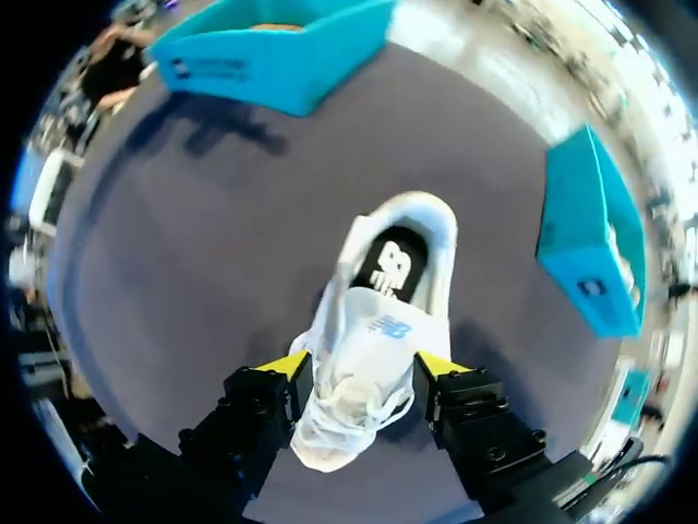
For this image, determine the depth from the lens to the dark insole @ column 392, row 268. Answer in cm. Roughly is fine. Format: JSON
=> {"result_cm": 21}
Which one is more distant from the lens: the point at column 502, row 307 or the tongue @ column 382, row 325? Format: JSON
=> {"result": "point at column 502, row 307"}
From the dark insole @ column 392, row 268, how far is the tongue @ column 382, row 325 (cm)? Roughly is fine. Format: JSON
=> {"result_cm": 8}
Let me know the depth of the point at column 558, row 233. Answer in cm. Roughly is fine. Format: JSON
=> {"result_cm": 26}
